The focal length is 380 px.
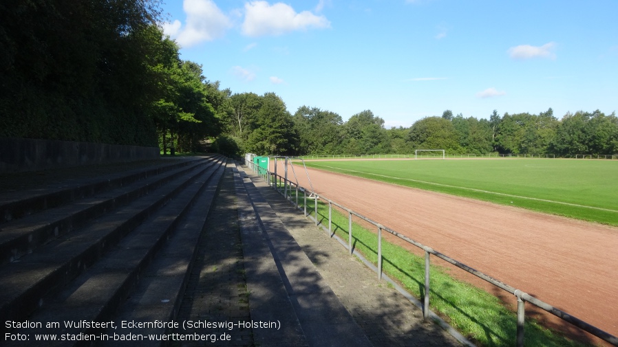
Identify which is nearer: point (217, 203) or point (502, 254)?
point (502, 254)

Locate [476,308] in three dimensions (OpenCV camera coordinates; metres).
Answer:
(2.35, 1.90, 5.29)

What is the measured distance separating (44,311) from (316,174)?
105 feet

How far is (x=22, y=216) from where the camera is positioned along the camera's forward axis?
177 inches

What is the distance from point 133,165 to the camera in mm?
14859

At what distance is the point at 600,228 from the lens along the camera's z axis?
11656 millimetres

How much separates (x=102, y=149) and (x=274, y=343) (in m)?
12.8

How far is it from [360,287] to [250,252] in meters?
2.01

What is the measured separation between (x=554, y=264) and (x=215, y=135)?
54801mm

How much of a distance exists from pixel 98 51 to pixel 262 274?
12858mm

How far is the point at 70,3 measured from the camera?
366 inches

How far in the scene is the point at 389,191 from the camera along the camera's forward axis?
21.1m

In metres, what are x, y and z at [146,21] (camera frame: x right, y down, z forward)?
(-7.57, -7.08, 17.53)

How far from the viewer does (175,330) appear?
3.71 m

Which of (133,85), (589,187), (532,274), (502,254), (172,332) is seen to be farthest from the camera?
(589,187)

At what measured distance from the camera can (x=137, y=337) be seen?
3.07 metres

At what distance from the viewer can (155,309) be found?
358cm

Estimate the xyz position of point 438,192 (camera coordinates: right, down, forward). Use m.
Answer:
(7.15, 1.03, 20.88)

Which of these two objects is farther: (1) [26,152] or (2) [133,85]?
(2) [133,85]

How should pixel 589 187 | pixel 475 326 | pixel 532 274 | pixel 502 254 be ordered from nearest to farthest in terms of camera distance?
pixel 475 326
pixel 532 274
pixel 502 254
pixel 589 187

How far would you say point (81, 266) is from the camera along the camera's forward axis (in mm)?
3842

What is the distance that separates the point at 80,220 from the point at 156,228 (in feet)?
4.18
